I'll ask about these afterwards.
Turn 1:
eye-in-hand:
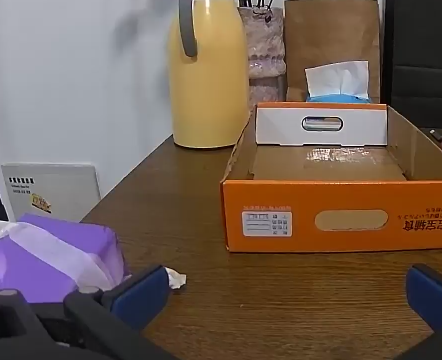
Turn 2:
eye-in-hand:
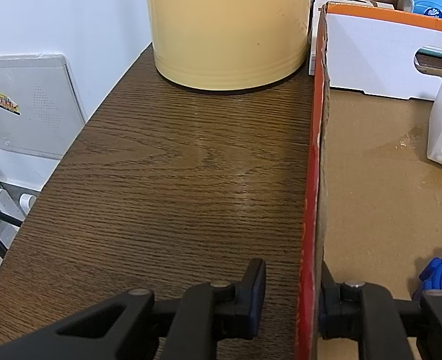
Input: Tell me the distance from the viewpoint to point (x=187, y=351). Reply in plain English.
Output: 6.8 cm from the camera.
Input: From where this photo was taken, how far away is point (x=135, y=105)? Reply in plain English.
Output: Approximately 29.9 cm.
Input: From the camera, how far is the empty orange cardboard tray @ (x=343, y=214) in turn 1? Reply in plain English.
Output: About 30.7 cm from the camera.
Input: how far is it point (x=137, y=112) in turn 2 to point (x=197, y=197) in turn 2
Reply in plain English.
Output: I get 10.5 cm.
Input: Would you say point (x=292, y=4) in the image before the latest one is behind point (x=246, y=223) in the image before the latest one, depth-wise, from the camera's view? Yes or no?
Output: yes
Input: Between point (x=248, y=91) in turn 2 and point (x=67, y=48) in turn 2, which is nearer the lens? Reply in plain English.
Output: Pretty sure it's point (x=248, y=91) in turn 2.
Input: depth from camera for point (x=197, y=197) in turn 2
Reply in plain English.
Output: It's roughly 22.9 cm from the lens.
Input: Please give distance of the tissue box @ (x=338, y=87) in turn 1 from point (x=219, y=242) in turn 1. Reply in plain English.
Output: Somewhere around 48.5 cm.
